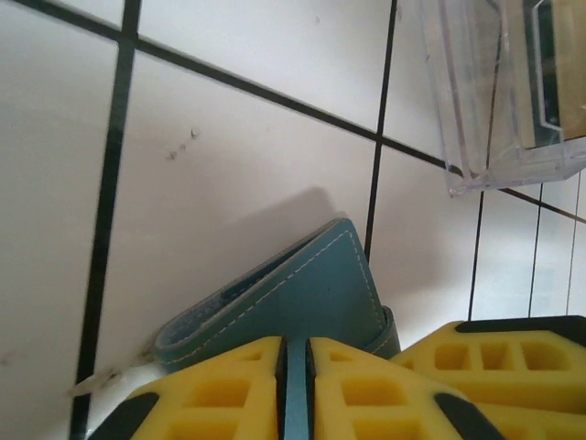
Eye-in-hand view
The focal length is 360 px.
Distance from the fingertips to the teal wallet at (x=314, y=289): 0.02 metres.
